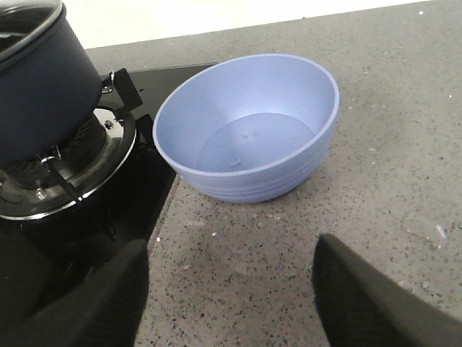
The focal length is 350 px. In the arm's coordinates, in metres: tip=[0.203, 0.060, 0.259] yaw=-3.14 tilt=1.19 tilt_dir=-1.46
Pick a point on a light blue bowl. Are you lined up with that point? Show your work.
Light blue bowl: pixel (248, 130)
Spot straight below the gripper: below the picture
Gap right in the picture ≈ -0.013 m
Gap up in the picture ≈ 0.215 m
Picture right, in the arm's axes = (cos(yaw), sin(yaw)) = (cos(-3.14), sin(-3.14)) = (-1.000, -0.002)
Picture up, in the arm's axes = (-sin(yaw), cos(yaw)) = (0.002, -1.000)
Move = gap right · picture right + gap up · picture up = -0.013 · (-1.000, -0.002) + 0.215 · (0.002, -1.000) = (0.013, -0.215) m
Target = tip + move = (0.203, 0.060) + (0.013, -0.215) = (0.216, -0.155) m
Length of the move = √(0.013² + (-0.215)²) = 0.215 m
Lined up (within 0.02 m)? 0.215 ≥ 0.02, so no
